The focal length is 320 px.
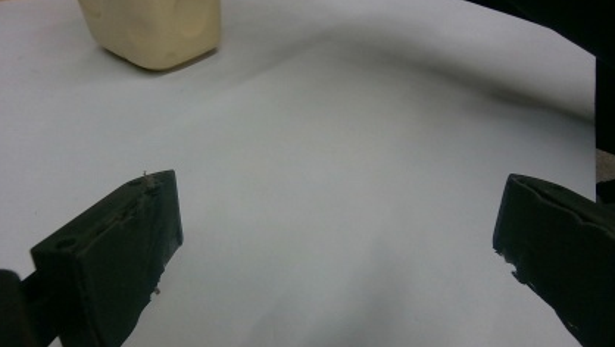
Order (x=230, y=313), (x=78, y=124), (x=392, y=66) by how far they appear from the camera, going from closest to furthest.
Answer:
(x=230, y=313) < (x=78, y=124) < (x=392, y=66)

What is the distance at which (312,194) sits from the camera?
7.18 inches

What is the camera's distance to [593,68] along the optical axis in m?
0.390

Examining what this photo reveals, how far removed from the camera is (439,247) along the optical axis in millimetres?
170

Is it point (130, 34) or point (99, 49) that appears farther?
point (99, 49)

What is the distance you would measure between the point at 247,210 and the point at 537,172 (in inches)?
8.15

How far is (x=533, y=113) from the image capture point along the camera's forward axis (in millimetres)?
287

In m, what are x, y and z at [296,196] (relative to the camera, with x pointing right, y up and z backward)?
(-0.006, -0.013, -0.179)

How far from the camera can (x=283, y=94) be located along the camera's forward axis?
248mm

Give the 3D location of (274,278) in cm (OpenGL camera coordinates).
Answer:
(-1.5, -4.8, -14.5)

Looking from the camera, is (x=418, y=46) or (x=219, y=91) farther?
(x=418, y=46)

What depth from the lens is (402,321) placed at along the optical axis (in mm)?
140

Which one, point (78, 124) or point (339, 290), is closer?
point (339, 290)

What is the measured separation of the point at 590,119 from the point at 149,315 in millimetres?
385

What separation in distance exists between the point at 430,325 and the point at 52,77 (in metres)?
0.283

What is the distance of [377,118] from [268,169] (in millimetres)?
102

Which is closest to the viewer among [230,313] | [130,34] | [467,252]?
[230,313]

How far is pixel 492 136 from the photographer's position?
25.1 centimetres

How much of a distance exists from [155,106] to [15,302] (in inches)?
7.59

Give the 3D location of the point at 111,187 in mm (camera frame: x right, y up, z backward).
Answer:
(-103, -7, -166)

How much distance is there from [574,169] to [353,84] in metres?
0.180

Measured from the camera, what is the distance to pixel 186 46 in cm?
24.1

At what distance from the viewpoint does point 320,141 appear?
0.215m
